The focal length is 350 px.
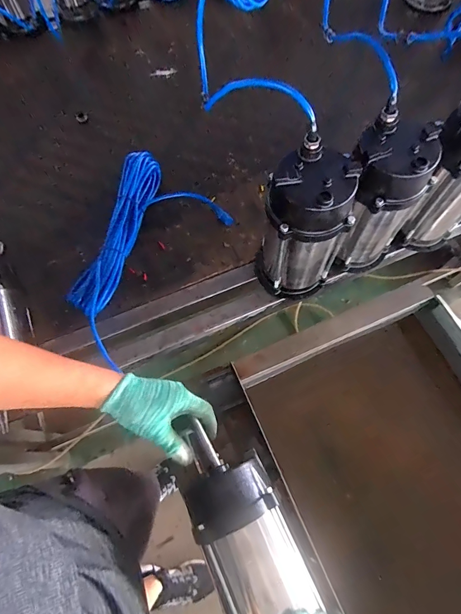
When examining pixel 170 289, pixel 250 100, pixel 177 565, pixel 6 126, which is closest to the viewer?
pixel 170 289

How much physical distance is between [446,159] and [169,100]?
2.255ft

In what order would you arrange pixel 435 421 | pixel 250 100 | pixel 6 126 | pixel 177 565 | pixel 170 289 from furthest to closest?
1. pixel 177 565
2. pixel 6 126
3. pixel 250 100
4. pixel 435 421
5. pixel 170 289

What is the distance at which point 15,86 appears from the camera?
87.7cm

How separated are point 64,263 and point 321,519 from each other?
76.2cm

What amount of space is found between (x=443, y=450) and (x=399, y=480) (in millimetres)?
111

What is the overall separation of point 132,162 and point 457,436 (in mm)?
876

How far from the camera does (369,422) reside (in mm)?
797

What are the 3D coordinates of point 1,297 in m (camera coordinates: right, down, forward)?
(-0.360, -0.015, 0.544)

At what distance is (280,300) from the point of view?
668 millimetres

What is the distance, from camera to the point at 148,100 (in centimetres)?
89.7

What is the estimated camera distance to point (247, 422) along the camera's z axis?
0.581 metres

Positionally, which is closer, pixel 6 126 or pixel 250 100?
pixel 250 100

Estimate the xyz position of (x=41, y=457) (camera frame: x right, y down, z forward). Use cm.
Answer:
(-57.7, 46.0, 105.5)

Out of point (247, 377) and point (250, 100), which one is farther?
point (250, 100)

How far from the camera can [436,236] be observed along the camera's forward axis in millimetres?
681

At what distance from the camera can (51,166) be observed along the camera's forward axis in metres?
0.818

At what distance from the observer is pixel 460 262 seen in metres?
1.416

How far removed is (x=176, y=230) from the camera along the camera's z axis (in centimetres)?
72.3

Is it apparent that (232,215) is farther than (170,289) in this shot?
Yes

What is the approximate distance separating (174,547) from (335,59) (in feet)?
5.021

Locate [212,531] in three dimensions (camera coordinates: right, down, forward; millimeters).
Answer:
(-23, 275, 424)

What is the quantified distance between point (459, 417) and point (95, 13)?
1.301m
